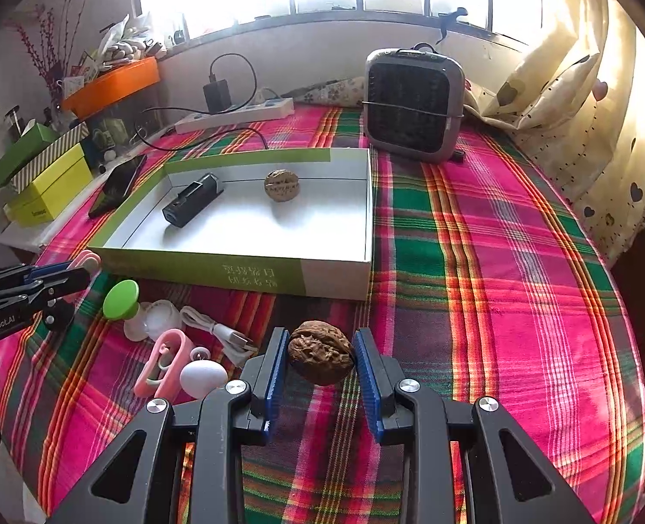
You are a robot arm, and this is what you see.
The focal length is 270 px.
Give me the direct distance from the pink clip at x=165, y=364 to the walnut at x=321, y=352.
9.8 cm
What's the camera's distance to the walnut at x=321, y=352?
10.2 cm
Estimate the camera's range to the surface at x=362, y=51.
41.6 cm
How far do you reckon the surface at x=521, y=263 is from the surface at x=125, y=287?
29.9 cm
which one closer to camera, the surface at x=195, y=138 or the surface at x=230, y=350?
The surface at x=230, y=350
